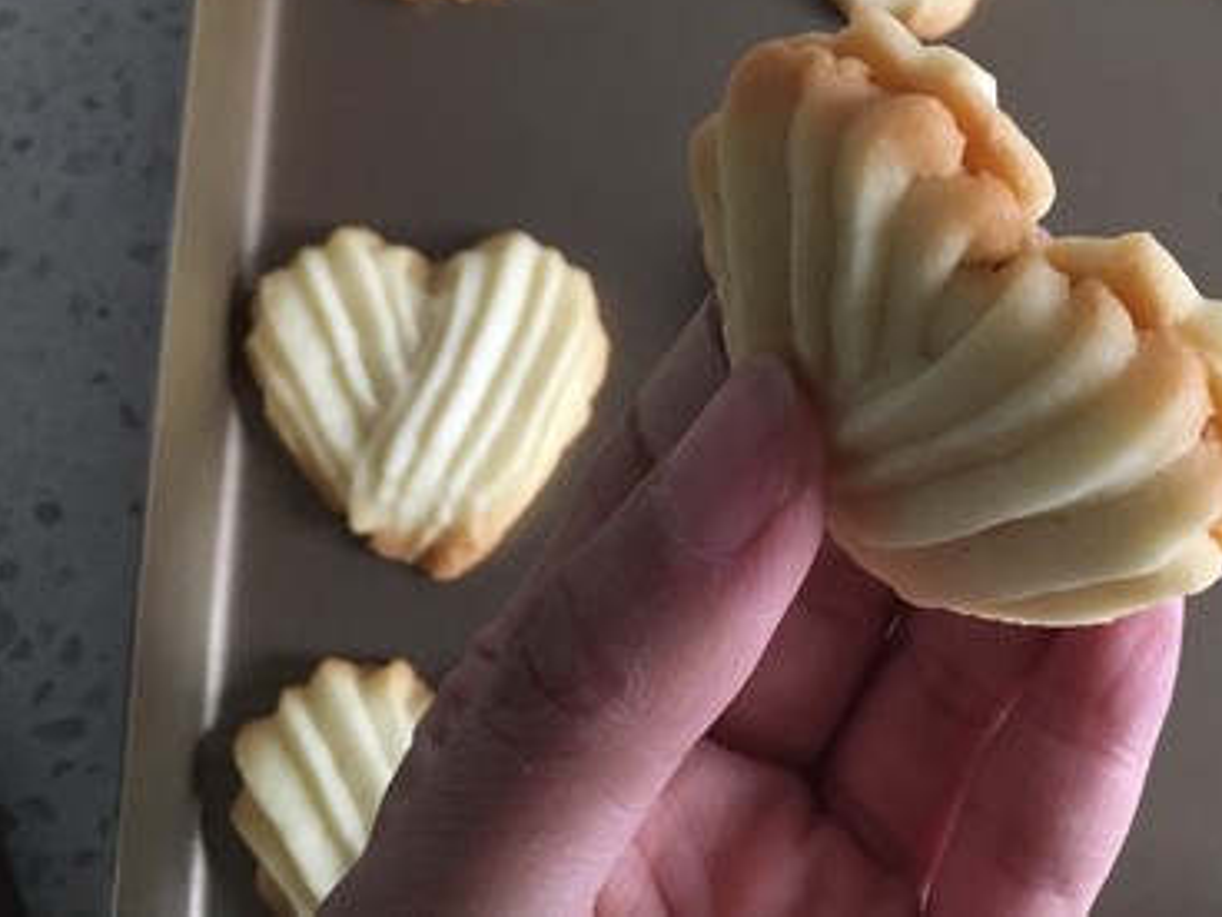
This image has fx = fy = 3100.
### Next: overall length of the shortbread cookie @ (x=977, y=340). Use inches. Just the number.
2.2

